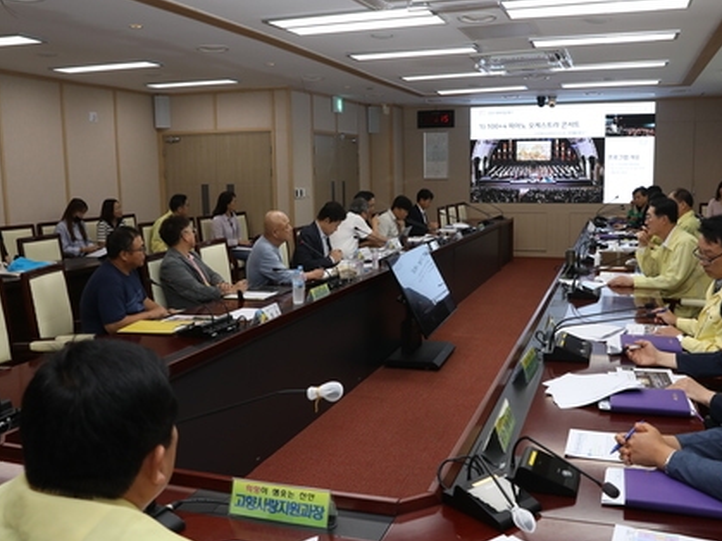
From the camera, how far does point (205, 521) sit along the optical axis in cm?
145

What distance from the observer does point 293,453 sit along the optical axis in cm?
344

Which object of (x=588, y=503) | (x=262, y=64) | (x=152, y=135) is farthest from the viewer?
(x=152, y=135)

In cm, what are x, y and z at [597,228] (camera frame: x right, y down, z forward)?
(315, -56, 914)

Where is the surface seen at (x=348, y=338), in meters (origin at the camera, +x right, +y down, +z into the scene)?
(-0.07, 0.42, 4.26)

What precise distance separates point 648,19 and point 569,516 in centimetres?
475

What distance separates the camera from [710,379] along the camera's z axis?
2.44 metres

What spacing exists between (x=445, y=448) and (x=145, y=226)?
17.4 feet

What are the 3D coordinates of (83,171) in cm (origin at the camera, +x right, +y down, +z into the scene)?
(-332, -119, 850)

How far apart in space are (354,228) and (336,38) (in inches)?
71.5

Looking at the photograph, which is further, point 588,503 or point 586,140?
point 586,140

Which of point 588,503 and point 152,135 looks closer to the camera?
point 588,503

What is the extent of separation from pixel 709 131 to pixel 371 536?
36.2ft

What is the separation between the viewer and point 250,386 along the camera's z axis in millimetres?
3122

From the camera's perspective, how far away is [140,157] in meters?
9.49

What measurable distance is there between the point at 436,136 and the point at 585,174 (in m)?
2.58

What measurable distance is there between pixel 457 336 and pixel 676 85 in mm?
5571

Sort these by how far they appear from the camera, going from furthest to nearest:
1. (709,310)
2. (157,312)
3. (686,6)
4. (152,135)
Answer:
(152,135), (686,6), (157,312), (709,310)

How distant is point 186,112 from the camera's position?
9.72m

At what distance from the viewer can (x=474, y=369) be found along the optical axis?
4947mm

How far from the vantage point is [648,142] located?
10916 mm

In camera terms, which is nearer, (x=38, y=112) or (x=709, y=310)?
(x=709, y=310)

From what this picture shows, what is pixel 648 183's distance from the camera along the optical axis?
36.1 feet
